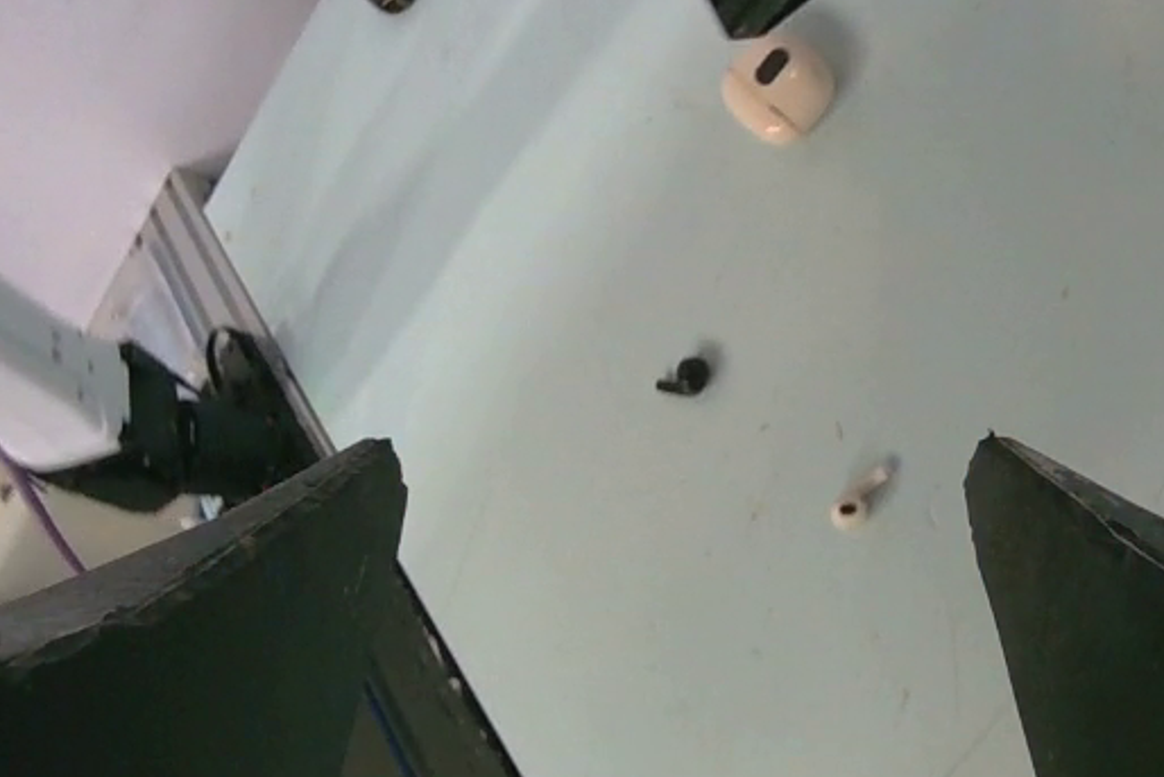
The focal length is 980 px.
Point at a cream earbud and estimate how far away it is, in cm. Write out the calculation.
Position in the image: (857, 504)
Endpoints: (840, 526), (878, 464)
Size in pixels = sqrt((878 - 840)^2 + (526 - 464)^2) = 73 px
Actual size ≈ 3.0 cm
Distance from the camera = focal length * actual size / size in pixels = 980 * 3.0 / 73 = 40.3 cm
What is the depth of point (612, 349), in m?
0.501
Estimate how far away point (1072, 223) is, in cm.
37.5
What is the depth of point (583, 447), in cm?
50.0
